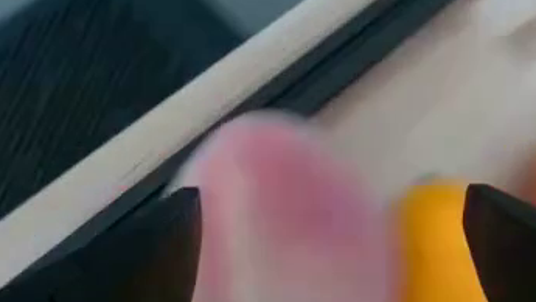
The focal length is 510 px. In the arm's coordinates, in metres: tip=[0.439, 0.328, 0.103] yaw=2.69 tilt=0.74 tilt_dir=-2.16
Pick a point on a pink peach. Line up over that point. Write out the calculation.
Pink peach: at (283, 245)
Spot straight below the gripper: (316, 228)
Error right in the image: about -0.008 m
Error up in the image: about -0.004 m
Image right, in the arm's axes = (cos(yaw), sin(yaw)) = (cos(2.69), sin(2.69)) = (-0.900, 0.436)
Image up, in the arm's axes = (-sin(yaw), cos(yaw)) = (-0.436, -0.900)
Move = error right * image right + error up * image up = -0.008 * (-0.900, 0.436) + (-0.004) * (-0.436, -0.900) = (0.009, 0.000) m
New position = tip + move = (0.439, 0.328) + (0.009, 0.000) = (0.448, 0.328) m
Distance to move = sqrt(0.009^2 + 0.000^2) = 0.009 m
Lined up before moving (within 0.02 m)? 0.009 < 0.02, so yes
